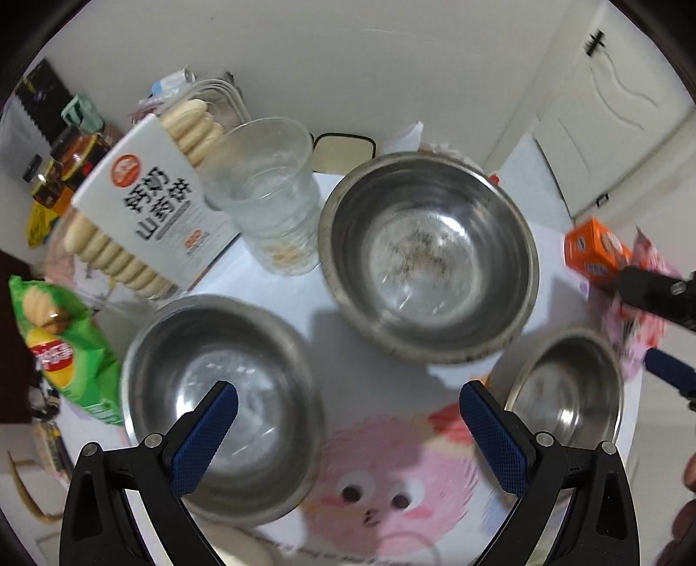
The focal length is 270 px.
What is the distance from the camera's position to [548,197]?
3.443 ft

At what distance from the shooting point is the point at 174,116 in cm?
13.8

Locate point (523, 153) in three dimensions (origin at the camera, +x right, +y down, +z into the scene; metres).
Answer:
(1.013, -0.884, 1.132)

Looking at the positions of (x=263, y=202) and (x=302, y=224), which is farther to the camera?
(x=302, y=224)

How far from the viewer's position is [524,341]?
0.250 m

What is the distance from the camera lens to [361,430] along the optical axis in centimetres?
21.4

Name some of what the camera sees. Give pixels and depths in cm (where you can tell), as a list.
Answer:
- green chip bag (61, 348)
- small bowl (566, 388): 23.7 cm
- large bowl (429, 257): 26.3 cm
- clear plastic cup (270, 196)
- biscuit box (148, 209): 14.9 cm

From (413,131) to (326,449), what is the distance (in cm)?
85.9

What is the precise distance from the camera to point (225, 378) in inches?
8.41

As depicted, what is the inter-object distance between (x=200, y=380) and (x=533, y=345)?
34.6 cm

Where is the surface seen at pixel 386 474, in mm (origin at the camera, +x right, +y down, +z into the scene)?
(33, 148, 201)

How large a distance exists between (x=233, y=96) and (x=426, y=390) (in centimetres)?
89.8

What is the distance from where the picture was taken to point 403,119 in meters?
0.688

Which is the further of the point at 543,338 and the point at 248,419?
the point at 543,338

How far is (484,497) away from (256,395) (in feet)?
0.826

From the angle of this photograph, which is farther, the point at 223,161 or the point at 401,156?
the point at 401,156

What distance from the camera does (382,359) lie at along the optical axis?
0.232 meters

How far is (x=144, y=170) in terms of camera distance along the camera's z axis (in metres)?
0.129
